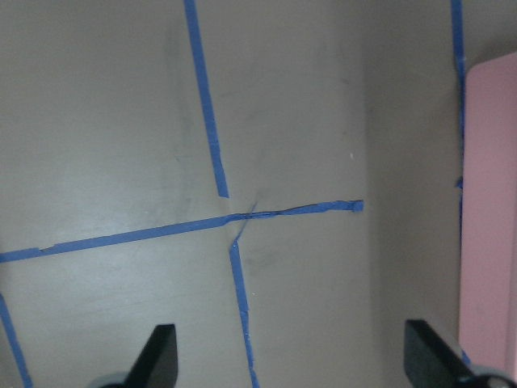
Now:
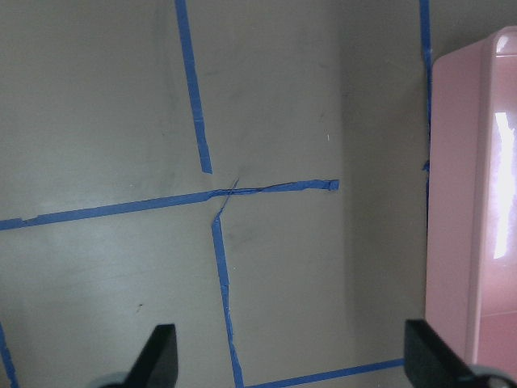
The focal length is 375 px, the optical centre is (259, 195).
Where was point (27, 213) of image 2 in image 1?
[44, 242]
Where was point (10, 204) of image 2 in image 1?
[26, 233]
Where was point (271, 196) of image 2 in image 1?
[292, 219]
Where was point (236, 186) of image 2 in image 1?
[254, 210]
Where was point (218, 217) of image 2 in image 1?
[236, 241]
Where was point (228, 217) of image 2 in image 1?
[246, 242]
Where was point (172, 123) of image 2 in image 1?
[186, 147]
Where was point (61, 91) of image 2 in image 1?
[72, 118]
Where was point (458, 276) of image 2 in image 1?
[497, 306]
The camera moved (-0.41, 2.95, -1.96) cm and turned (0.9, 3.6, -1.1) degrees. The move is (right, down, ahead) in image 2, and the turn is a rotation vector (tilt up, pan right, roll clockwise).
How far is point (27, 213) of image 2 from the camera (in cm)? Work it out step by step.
Same point in image 1: (44, 242)
Lens distortion: small
Without the rotation = (44, 242) rotated by (-0.9, -3.6, 1.1) degrees = (10, 245)
Disparity in y = 245 - 213 = 32 px
Pixels from centre = 245 - 195 = 50 px
Depth = (focal length * move down - pixels from centre * move ahead) / disparity = (375 * 2.95 - 50 * (-1.96)) / 32 = (1106.25 - (-98)) / 32 = 1204.25 / 32 = 37.6 cm
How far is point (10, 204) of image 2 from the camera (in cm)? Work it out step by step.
Same point in image 1: (26, 233)
Lens distortion: small
Without the rotation = (26, 233) rotated by (-0.9, -3.6, 1.1) degrees = (-9, 236)
Disparity in y = 236 - 204 = 32 px
Pixels from centre = 236 - 195 = 41 px
Depth = (focal length * move down - pixels from centre * move ahead) / disparity = (375 * 2.95 - 41 * (-1.96)) / 32 = (1106.25 - (-80.36)) / 32 = 1186.61 / 32 = 37.1 cm
